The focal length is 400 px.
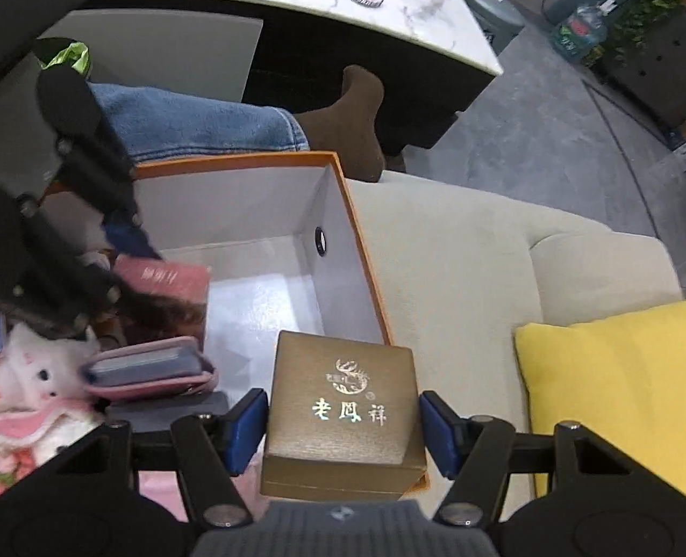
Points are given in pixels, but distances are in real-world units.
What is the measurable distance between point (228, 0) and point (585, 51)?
2.67m

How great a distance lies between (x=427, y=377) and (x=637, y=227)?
5.683 ft

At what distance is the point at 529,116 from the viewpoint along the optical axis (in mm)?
1440

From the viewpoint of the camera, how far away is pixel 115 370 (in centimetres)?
18.6

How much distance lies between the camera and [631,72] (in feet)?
7.00

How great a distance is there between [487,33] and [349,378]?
117.9cm

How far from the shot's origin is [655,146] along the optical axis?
223.5 centimetres

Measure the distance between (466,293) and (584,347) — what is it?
136mm

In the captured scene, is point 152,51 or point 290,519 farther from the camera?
point 152,51

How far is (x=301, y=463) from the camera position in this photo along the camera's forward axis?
105 millimetres

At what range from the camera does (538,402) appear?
14.07 inches

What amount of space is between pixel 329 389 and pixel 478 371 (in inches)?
11.26

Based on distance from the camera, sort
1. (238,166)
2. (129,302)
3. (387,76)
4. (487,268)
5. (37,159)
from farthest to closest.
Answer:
(387,76), (487,268), (238,166), (129,302), (37,159)

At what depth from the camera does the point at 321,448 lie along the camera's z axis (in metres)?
0.11

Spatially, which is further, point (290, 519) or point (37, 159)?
point (37, 159)

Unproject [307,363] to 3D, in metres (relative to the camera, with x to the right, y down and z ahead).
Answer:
(-0.011, 0.027, 0.127)

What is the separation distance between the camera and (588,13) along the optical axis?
1.89 meters

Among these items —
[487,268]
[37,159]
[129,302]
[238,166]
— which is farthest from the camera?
[487,268]

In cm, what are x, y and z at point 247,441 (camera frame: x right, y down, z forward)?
(-2.6, 4.3, 10.0)

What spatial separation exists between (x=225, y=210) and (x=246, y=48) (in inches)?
20.00

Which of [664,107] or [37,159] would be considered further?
[664,107]

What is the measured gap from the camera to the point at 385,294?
365mm

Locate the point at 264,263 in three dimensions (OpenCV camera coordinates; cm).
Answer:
(-6.4, -1.2, 32.9)
